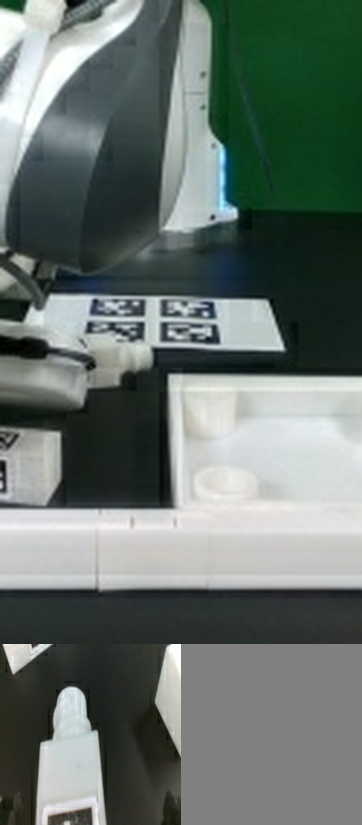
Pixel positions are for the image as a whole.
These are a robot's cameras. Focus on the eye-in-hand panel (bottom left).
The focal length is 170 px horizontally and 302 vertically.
Along the viewing direction, how far away is the leg located at (69, 774)?
Answer:
84 millimetres.
Is the surface at (126, 688) at less than 300 millimetres from the camera?
Answer:
Yep.
distance camera the dark worktop located at (122, 668)
Answer:
147 millimetres.
Depth reading at the white block located at (180, 700)?
Answer:
103 millimetres.
I want to know how far the surface at (54, 721) is from the camera.
Answer:
110 millimetres.
In terms of distance from the camera, does the surface at (85, 759) exceed the surface at (25, 752)?
Answer:
Nope.
Guess how far the surface at (102, 744) is from the lens.
Answer:
123 millimetres.
Work out whether the surface at (26, 768) or the surface at (85, 685) is the more distant one.
Answer:
The surface at (85, 685).
